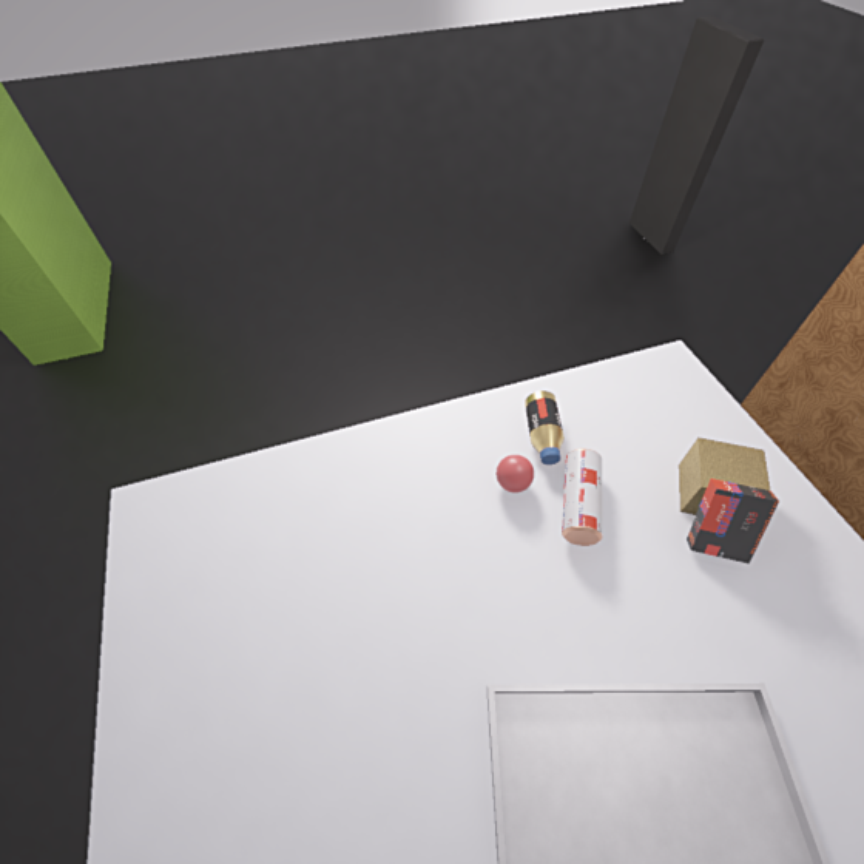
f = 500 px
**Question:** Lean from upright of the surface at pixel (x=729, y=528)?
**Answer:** 30 degrees

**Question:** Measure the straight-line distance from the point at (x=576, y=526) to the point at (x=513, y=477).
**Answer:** 0.11 m

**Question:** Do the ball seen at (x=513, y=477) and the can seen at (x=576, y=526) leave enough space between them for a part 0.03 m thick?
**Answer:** yes

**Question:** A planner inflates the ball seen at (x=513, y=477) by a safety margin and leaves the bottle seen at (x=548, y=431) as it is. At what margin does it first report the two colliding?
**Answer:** 0.02 m

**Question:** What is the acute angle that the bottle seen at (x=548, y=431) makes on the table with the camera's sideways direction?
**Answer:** 89 degrees

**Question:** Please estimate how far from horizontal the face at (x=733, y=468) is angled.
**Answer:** 0 degrees

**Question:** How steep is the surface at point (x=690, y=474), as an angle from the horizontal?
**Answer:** 90 degrees

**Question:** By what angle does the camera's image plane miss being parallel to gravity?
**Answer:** 53 degrees

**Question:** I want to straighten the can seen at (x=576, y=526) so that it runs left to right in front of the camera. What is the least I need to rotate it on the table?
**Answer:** 78 degrees

